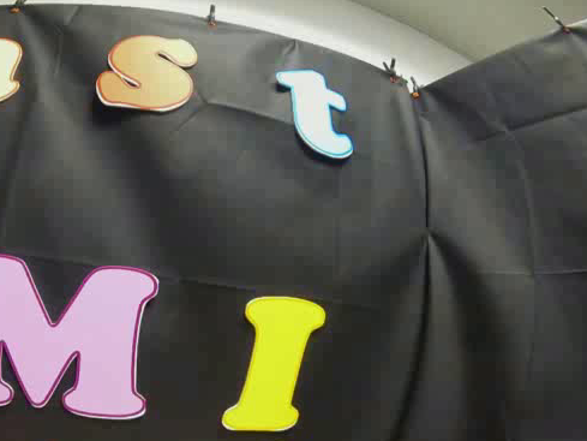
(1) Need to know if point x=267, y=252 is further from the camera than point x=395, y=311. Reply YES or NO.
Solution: NO
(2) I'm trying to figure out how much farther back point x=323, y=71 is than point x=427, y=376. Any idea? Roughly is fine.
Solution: By about 22 centimetres.
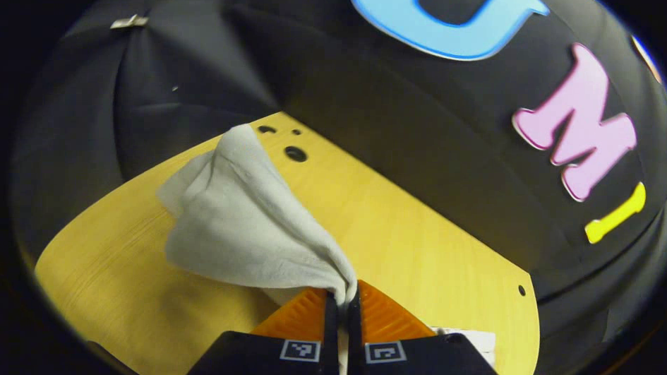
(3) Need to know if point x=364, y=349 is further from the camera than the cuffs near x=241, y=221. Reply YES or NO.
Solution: NO
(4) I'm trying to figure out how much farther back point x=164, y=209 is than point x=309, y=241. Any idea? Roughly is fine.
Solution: By about 10 centimetres.
